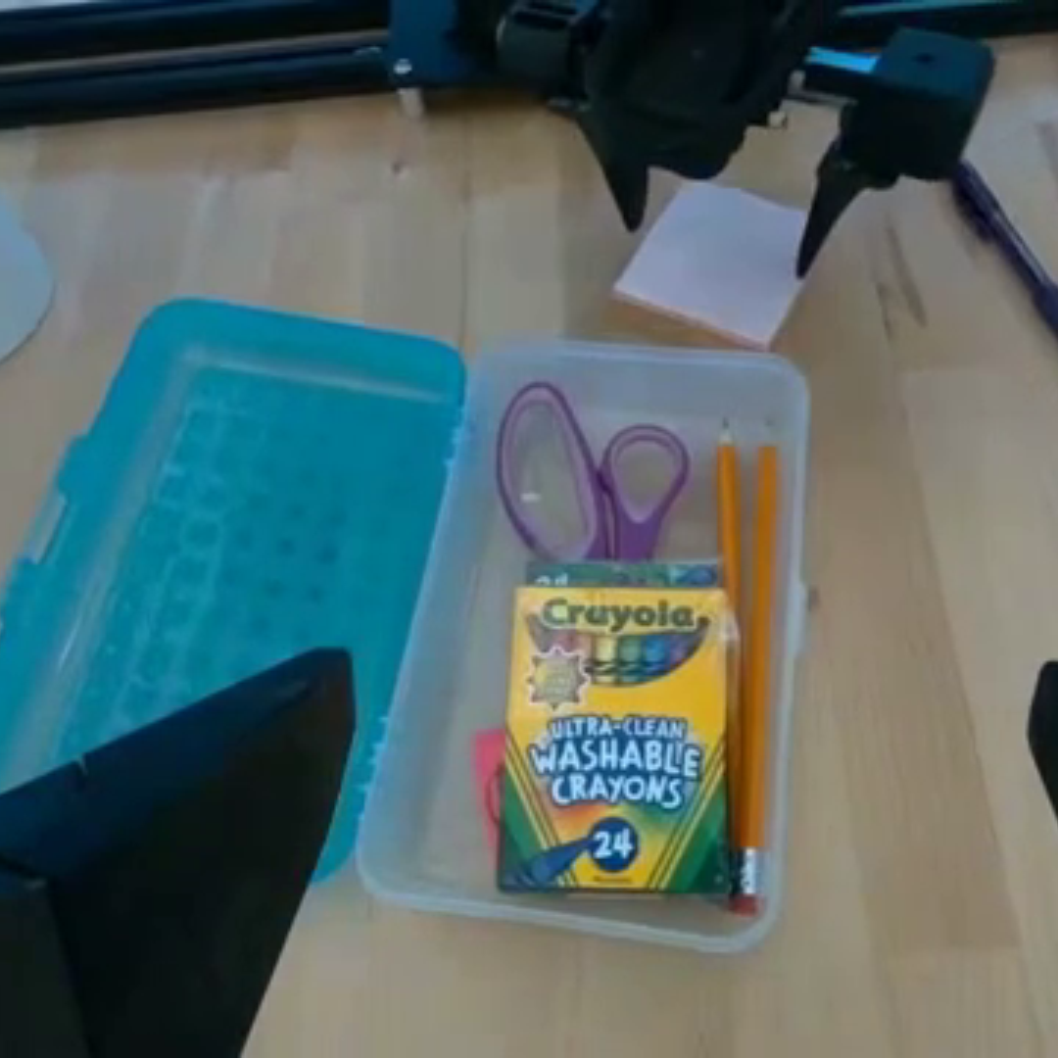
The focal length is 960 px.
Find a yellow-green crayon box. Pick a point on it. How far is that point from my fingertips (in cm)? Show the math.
Where the fingertips would meet: at (695, 706), depth: about 11.0 cm
Yellow-green crayon box: at (615, 792), depth: about 29.2 cm
Ahead = object depth - fingertip depth = 29.2 - 11.0 = 18.2 cm
Right of the fingertips: about -0.7 cm
Down from the fingertips: about 5.8 cm
Distance = sqrt(ahead^2 + right^2 + down^2) = sqrt(18.2^2 + (-0.7)^2 + 5.8^2) = 19.1 cm
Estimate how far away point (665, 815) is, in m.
0.288
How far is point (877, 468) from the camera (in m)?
0.381
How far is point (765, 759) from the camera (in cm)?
29.3
